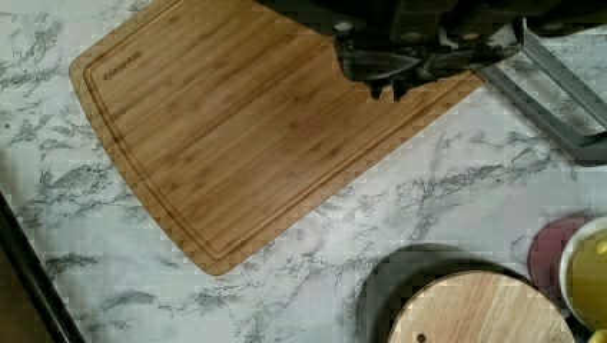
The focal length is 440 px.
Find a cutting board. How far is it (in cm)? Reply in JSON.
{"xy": [477, 306], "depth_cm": 32.8}
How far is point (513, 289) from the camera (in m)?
0.328
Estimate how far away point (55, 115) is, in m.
0.509
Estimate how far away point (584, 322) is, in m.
0.380
